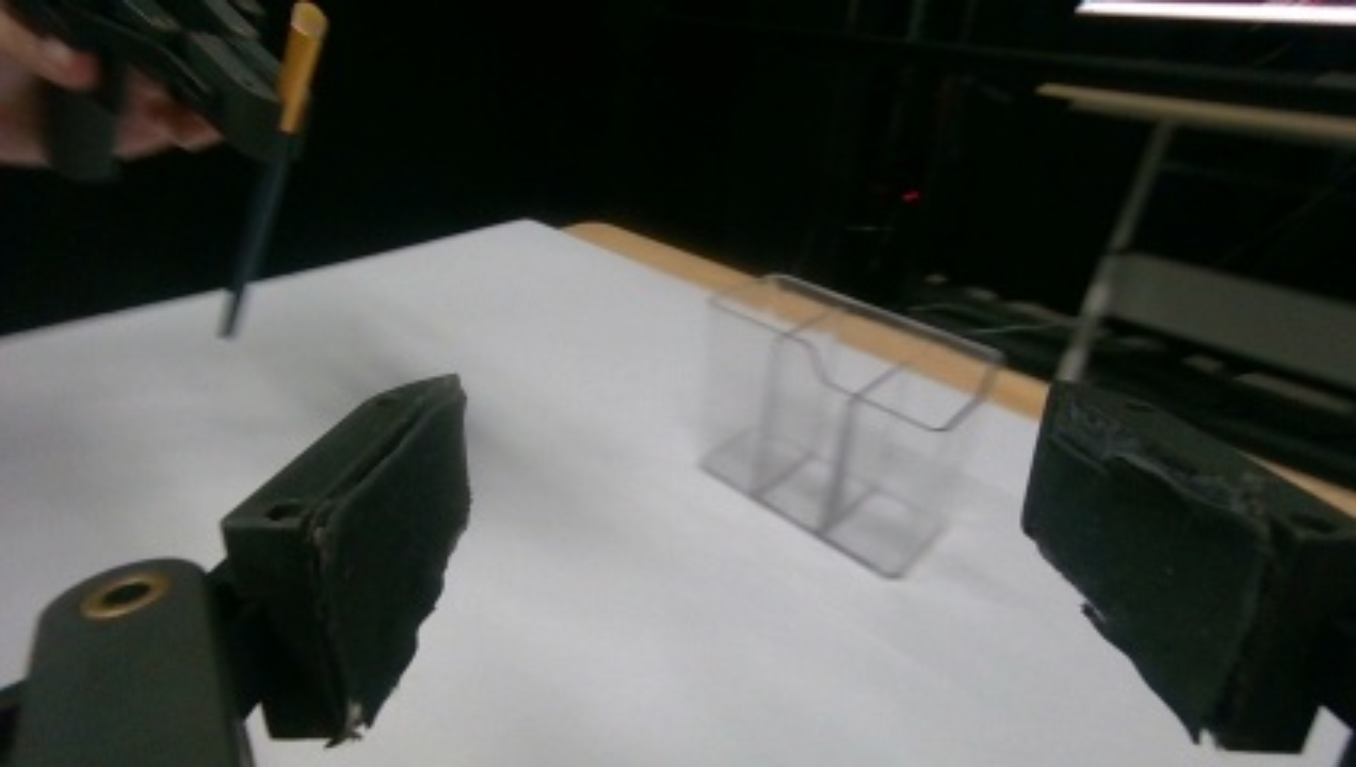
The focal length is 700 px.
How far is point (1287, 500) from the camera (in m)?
0.063
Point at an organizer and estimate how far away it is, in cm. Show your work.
Location: (874, 359)
Edges: (709, 380), (959, 469)
Apparent span = √((959 - 709)² + (469 - 380)²) = 265 px
Physical span ≈ 12.6 cm
Distance = focal length · physical span / apparent span = 700 · 12.6 / 265 = 33.3 cm
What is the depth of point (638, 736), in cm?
25.3
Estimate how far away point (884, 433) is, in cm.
29.6
